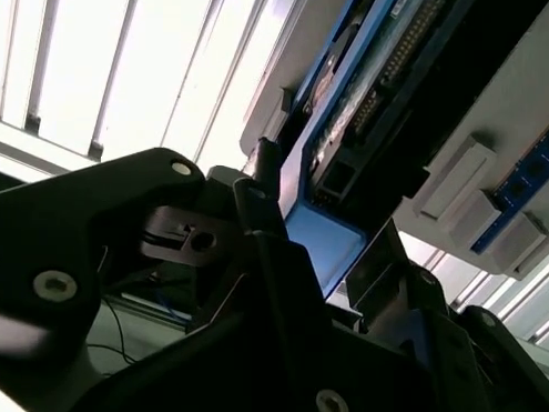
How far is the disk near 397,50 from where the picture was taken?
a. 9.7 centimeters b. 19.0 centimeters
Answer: a
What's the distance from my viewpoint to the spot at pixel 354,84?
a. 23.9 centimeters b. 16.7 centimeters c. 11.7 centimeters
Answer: c
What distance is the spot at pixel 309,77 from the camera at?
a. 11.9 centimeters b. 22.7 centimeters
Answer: b
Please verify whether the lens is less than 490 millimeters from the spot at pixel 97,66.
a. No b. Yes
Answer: b
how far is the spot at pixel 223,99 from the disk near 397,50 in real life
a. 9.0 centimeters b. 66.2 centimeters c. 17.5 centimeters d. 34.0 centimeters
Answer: c
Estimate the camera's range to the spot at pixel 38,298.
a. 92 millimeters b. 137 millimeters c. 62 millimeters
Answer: c
